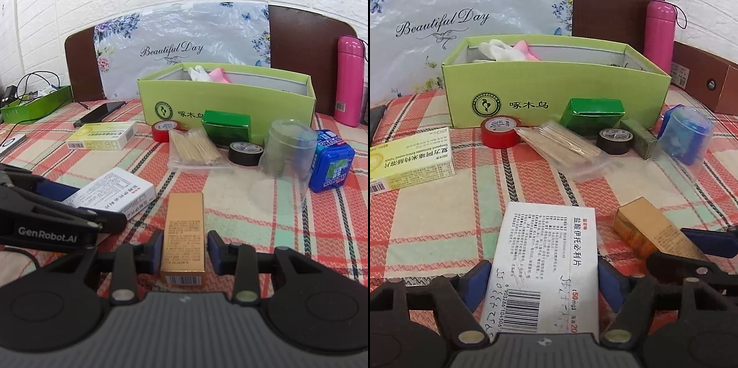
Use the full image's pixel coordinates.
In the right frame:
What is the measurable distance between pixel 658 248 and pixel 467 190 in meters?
0.168

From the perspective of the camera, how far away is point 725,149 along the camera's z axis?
13.02 inches

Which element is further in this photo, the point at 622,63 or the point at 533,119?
the point at 622,63

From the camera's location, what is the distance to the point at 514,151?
10.43 inches

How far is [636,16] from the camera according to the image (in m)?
0.421

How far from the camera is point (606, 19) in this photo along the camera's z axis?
41.5cm

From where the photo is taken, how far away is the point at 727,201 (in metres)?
0.242

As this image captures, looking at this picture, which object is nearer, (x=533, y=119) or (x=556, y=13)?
(x=533, y=119)

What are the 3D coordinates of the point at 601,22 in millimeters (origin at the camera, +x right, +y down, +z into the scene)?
(97, -325, 417)

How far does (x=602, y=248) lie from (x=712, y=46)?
2.252 feet

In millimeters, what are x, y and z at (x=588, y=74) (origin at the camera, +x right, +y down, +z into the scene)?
(41, -126, 266)

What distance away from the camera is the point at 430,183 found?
0.729 ft

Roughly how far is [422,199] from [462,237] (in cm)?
6.2

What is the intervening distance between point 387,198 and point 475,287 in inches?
6.25

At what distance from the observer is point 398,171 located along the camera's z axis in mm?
205

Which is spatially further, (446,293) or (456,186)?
(456,186)

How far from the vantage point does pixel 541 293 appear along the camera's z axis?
127 mm

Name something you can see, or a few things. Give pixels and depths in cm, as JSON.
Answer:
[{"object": "white box", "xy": [547, 264], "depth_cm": 14.0}, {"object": "yellow box", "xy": [403, 164], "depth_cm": 21.3}, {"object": "plaid cloth", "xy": [379, 238], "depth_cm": 17.0}]
